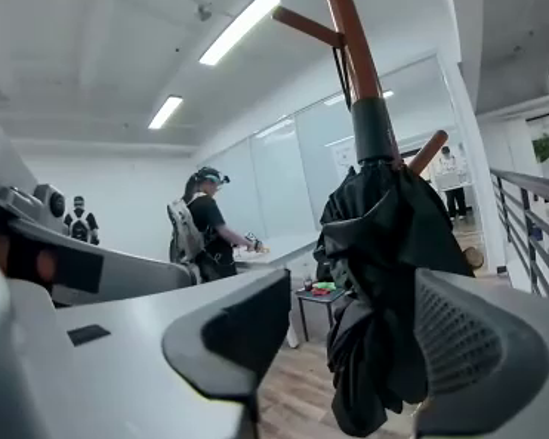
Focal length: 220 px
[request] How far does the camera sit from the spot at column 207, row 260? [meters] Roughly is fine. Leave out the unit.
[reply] 1.80
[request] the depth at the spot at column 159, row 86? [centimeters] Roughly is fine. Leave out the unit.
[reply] 374
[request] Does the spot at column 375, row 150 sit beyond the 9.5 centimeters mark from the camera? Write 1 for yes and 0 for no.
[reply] 1
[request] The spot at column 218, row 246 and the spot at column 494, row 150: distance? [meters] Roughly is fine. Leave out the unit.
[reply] 5.23
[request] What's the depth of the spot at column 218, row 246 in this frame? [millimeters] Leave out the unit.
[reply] 1838
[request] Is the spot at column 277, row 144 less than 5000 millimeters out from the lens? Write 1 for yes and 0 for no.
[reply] 1
